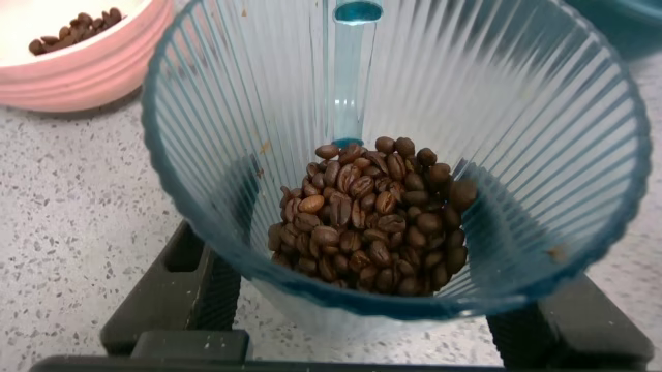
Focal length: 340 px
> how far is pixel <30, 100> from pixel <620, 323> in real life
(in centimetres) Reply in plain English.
About 25.7 centimeters apart.
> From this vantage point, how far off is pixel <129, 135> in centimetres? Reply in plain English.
22.3 centimeters, roughly.
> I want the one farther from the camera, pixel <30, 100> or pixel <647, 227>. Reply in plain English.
Pixel <647, 227> is more distant.
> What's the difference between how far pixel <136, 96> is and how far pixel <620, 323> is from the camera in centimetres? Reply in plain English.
16.9 centimeters behind.
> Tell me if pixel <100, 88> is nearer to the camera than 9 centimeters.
No.
